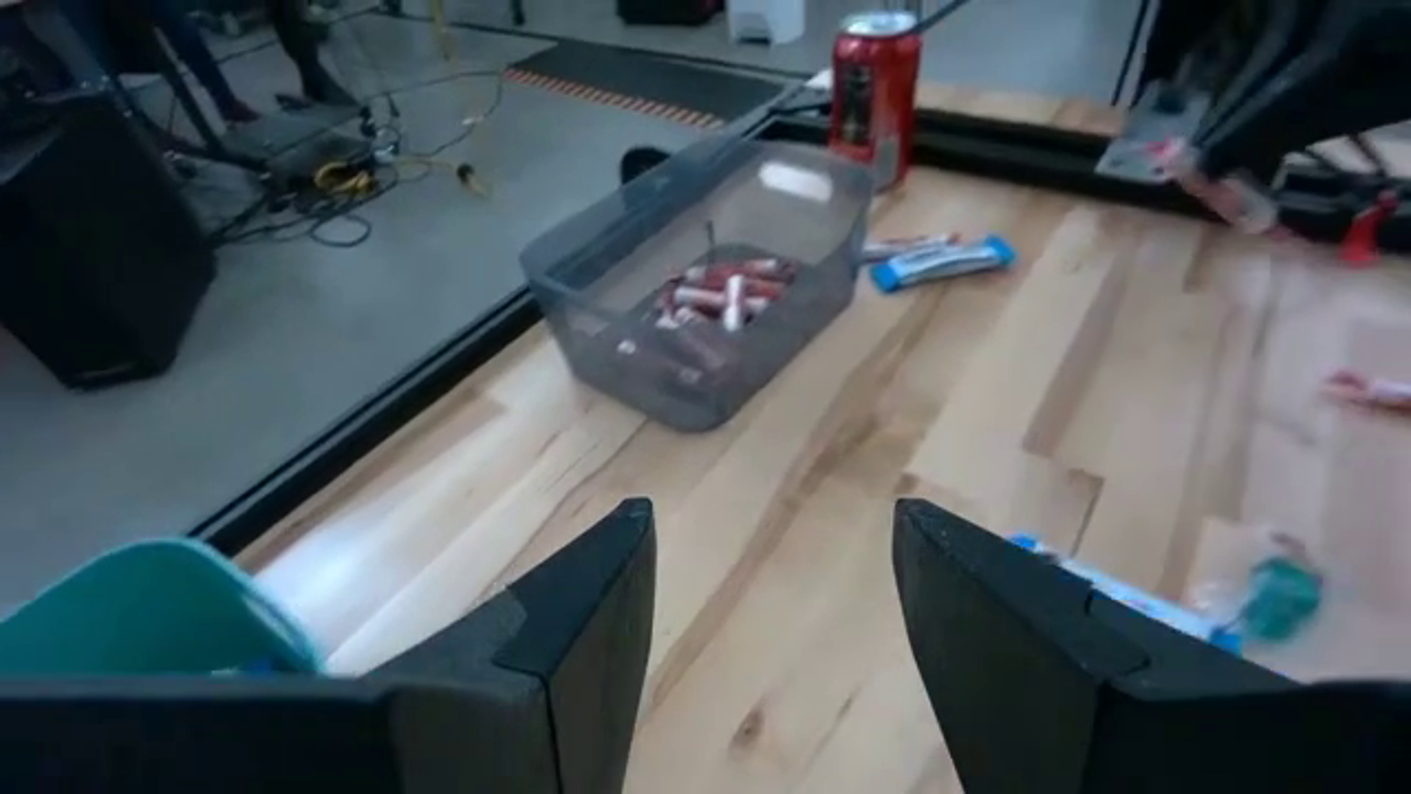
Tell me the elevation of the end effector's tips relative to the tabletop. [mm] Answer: 199 mm.
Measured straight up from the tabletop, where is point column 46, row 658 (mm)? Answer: 61 mm.
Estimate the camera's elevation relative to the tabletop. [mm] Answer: 289 mm.
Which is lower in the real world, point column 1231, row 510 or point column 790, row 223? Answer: Point column 1231, row 510.
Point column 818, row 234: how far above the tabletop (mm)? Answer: 30 mm.
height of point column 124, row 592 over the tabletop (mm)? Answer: 67 mm.
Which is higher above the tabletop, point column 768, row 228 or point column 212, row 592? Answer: Point column 212, row 592.
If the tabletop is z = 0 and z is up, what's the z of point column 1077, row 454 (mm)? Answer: 0 mm.
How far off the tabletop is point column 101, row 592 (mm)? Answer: 71 mm.
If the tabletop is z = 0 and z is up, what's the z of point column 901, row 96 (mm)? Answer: 75 mm.
